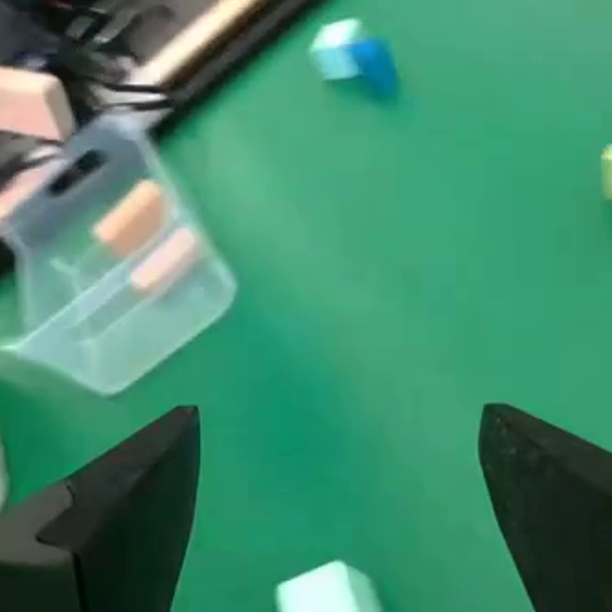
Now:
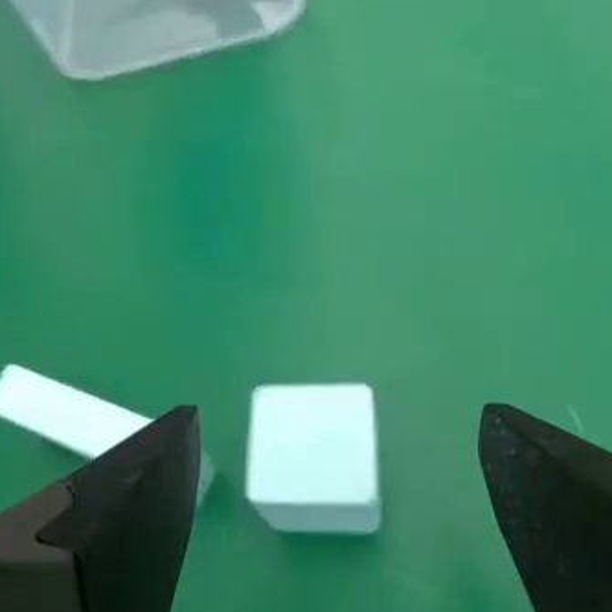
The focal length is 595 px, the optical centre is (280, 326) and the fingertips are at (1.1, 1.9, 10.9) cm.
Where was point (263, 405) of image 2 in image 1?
[282, 596]
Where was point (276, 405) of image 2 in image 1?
[290, 593]
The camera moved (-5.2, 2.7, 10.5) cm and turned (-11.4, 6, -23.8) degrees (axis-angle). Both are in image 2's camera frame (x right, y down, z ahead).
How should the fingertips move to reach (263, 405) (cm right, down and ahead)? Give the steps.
Same point in image 1: (282, 596)
Lens distortion: small
Corrected for the turn = (282, 596) rotated by (11.4, -6, 23.8) degrees = (142, 436)
Disparity in x = 142 - 263 = -121 px
Pixels from centre = 142 - 280 = -138 px
Depth = (focal length * move right - pixels from centre * move ahead) / disparity = (595 * (-5.2) - (-138) * 10.5) / (-121) = (-3094 - (-1449)) / (-121) = -1645 / (-121) = 13.6 cm
Right of the camera = (x - centre x) * depth / focal length = (263 - 280) * 13.6 / 595 = -0.4 cm
Down from the camera = (y - centre y) * depth / focal length = (405 - 326) * 13.6 / 595 = 1.8 cm
From the fingertips = (right, down, depth) - fingertips = (-0.4, 1.8, 13.6) - (1.1, 1.9, 10.9) = (-1.5, -0.1, 2.7) cm
If I closed now, would that point be between the fingertips? no
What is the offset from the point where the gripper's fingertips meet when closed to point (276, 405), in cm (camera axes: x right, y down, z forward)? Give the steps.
Same point in image 1: (290, 593)
Lens distortion: small
Corrected for the turn = (290, 593) rotated by (11.4, -6, 23.8) degrees = (151, 436)
Disparity in x = 151 - 276 = -125 px
Pixels from centre = 151 - 280 = -129 px
Depth = (focal length * move right - pixels from centre * move ahead) / disparity = (595 * (-5.2) - (-129) * 10.5) / (-125) = (-3094 - (-1354.5)) / (-125) = -1739.5 / (-125) = 13.9 cm
Right of the camera = (x - centre x) * depth / focal length = (276 - 280) * 13.9 / 595 = -0.1 cm
Down from the camera = (y - centre y) * depth / focal length = (405 - 326) * 13.9 / 595 = 1.8 cm
From the fingertips = (right, down, depth) - fingertips = (-0.1, 1.8, 13.9) - (1.1, 1.9, 10.9) = (-1.2, -0.1, 3.0) cm
If I closed now, would that point be between the fingertips? no
